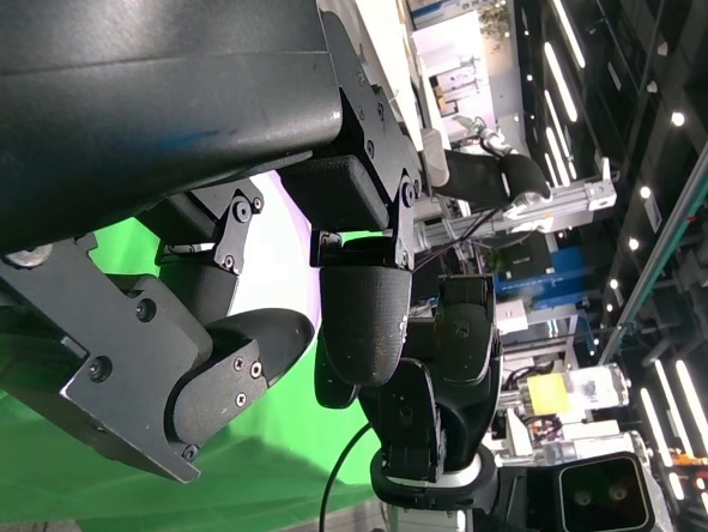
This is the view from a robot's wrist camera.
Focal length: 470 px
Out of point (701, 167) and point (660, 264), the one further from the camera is point (660, 264).
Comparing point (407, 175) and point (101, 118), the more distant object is point (407, 175).
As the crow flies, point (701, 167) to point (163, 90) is one hundred ninety-six inches.
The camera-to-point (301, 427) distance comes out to seventeen inches.
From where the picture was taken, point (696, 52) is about one hundred forty-four inches away.
